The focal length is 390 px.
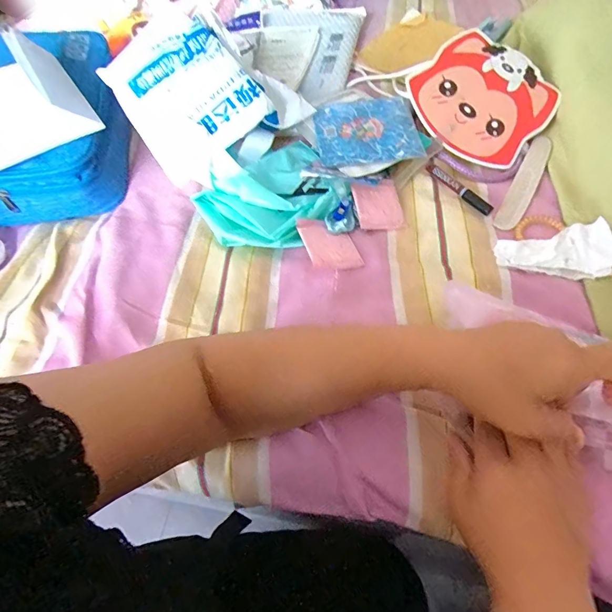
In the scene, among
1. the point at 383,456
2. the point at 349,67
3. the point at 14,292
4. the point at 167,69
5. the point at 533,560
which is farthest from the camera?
the point at 349,67

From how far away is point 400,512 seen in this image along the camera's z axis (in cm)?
31.0

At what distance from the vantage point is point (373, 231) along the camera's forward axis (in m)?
0.442

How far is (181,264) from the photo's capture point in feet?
1.434

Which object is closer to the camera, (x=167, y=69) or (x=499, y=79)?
(x=167, y=69)

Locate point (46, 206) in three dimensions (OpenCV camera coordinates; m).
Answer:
(-0.327, -0.125, 0.493)

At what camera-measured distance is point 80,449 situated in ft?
0.698

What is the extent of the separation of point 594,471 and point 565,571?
0.084 metres

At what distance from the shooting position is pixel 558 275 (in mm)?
394

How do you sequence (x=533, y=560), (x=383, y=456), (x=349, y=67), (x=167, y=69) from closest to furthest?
(x=533, y=560) < (x=383, y=456) < (x=167, y=69) < (x=349, y=67)

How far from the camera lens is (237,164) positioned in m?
0.469

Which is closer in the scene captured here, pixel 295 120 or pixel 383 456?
pixel 383 456

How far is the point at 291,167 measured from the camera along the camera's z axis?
472mm

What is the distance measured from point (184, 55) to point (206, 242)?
190 millimetres

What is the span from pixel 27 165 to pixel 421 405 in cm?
50.5

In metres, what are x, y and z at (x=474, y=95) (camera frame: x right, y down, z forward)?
(0.212, -0.264, 0.492)

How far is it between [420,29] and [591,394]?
0.666m

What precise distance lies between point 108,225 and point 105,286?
0.101 m

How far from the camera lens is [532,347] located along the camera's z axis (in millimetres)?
253

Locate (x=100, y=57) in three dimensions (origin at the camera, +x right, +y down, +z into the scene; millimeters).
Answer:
(-282, -341, 538)

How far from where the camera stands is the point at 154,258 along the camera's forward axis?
441 millimetres

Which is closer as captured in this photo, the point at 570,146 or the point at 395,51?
the point at 570,146

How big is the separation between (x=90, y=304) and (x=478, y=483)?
39.2 centimetres
